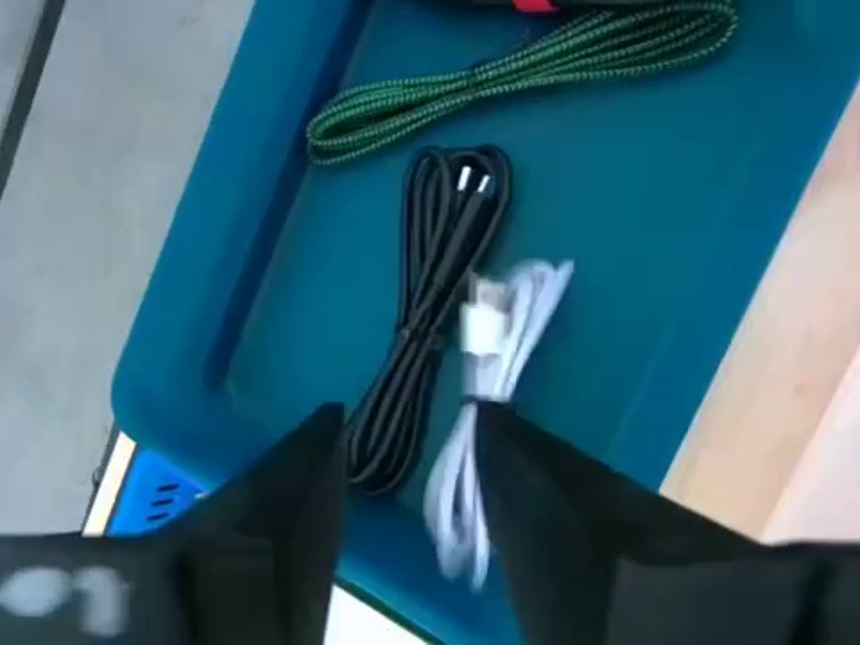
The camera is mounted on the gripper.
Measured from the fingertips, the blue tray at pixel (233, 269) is 17 centimeters away.
